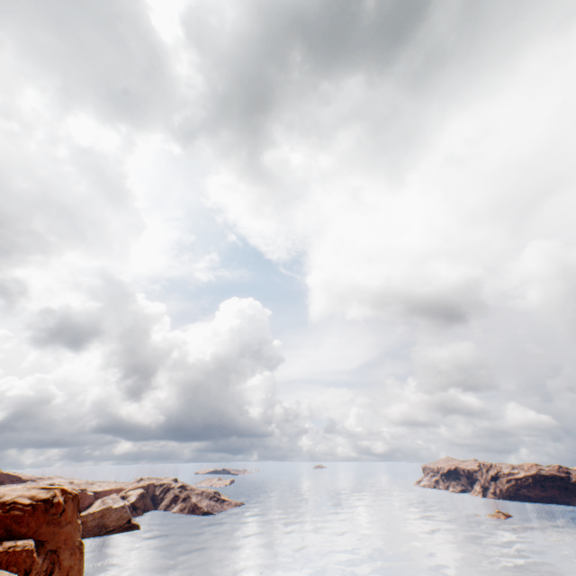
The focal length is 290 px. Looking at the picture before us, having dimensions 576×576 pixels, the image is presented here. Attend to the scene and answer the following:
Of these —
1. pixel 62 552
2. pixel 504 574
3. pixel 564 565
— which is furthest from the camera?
pixel 564 565

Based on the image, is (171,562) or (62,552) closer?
(62,552)

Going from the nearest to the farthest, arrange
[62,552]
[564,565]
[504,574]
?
[62,552]
[504,574]
[564,565]

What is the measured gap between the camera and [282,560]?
6906 cm

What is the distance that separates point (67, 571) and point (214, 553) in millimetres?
50466

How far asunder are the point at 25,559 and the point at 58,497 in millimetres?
8598

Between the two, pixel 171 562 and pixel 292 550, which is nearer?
pixel 171 562

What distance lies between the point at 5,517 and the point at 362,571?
67.1 meters

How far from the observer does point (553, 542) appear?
7969 centimetres

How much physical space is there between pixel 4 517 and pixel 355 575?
211ft

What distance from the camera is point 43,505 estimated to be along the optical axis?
35875 millimetres

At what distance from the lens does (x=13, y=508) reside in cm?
3391

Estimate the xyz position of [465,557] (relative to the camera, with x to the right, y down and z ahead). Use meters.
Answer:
(43.05, 65.28, 69.75)

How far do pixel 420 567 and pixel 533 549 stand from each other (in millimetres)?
35707

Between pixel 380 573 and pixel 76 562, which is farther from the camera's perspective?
pixel 380 573

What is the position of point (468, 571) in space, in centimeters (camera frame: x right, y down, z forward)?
(3908, 6130, 6238)

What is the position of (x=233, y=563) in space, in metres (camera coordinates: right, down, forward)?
(-12.71, 64.41, 67.25)

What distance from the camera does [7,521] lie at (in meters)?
32.8

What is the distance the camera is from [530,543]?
79.2m

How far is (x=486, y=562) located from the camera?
218 ft

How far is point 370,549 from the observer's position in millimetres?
75562

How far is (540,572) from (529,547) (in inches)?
754

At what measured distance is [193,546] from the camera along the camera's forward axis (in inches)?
3100
